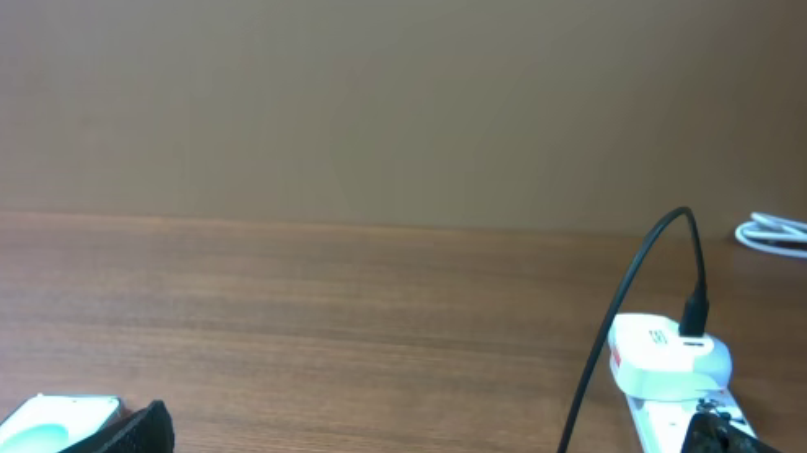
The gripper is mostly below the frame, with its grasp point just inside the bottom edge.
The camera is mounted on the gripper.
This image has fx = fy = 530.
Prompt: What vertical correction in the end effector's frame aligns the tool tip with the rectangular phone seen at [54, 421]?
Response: 17.3 centimeters down

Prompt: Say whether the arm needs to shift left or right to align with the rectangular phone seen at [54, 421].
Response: left

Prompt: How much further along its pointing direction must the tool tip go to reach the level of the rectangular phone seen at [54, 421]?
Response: about 18.6 centimeters

